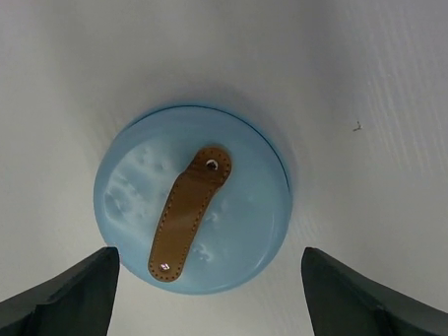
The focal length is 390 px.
Width-wise, the brown handle comes in at 1.8 centimetres.
The blue lid @ (241, 233) and the brown handle @ (208, 170) are 3.9 centimetres apart.
